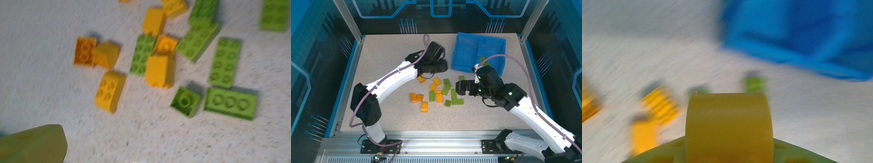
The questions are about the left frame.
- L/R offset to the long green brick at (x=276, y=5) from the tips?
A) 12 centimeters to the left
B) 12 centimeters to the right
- B
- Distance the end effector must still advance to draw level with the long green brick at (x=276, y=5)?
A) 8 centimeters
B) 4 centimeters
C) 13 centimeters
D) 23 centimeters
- D
